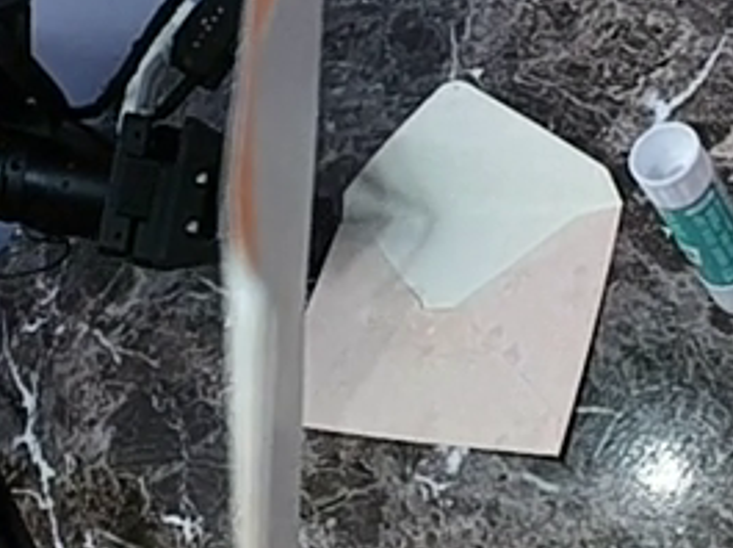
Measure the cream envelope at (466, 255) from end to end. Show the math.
True size ≈ 15.2 cm
Edge pixels: (420, 440), (504, 107)
Apparent size = √((504 − 420)² + (440 − 107)²) = 343 px
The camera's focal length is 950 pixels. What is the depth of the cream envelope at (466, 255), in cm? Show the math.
Depth = focal length × true size / apparent size = 950 × 15.2 / 343 = 42.1 cm
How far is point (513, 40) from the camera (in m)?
0.49
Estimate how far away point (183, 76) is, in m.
0.46
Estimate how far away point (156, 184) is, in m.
0.41
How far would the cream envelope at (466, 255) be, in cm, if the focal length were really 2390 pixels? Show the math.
Depth = focal length × true size / apparent size = 2390 × 15.2 / 343 = 105.9 cm
